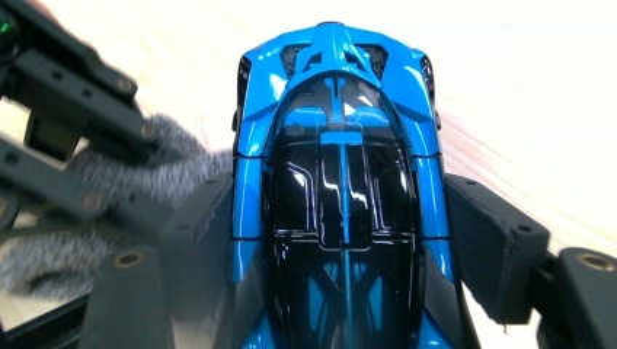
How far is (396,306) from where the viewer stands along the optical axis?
77 millimetres

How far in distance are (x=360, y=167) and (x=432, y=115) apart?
1.09 inches

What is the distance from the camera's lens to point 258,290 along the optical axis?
2.99 inches

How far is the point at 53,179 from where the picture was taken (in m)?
0.092

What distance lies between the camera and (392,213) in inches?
3.16

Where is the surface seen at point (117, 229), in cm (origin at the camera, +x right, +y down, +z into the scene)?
(-6.5, 1.9, 10.6)

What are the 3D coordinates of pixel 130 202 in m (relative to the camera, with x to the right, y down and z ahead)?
(-0.059, 0.009, 0.104)

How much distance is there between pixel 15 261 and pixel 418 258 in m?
0.137

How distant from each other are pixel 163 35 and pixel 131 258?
23.7cm

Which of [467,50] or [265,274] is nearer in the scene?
[265,274]

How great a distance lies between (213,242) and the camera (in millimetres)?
71

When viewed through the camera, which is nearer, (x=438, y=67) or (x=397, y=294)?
(x=397, y=294)

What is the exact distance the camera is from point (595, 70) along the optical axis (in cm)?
20.6

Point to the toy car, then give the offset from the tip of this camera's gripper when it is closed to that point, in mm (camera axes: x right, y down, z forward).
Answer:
(342,146), offset (0, -14, -30)

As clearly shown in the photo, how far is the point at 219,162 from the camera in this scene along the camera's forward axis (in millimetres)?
131

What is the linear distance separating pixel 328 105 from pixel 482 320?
13.0cm

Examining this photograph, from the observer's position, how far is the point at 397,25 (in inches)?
9.22

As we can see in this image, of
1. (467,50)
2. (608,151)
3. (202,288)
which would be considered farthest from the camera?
(467,50)
